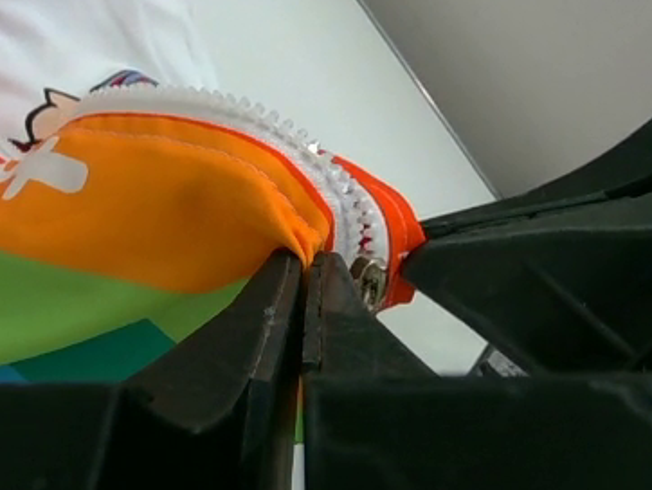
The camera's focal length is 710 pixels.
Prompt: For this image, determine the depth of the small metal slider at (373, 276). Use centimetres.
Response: Around 17.9 centimetres.

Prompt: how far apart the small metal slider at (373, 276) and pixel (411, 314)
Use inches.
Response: That's roughly 14.8 inches.

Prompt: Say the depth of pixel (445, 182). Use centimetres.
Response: It's roughly 67.6 centimetres from the lens.

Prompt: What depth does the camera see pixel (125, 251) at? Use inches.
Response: Close to 6.1 inches.

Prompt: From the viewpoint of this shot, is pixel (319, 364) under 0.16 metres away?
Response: Yes

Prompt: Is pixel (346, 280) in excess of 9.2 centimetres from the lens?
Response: Yes

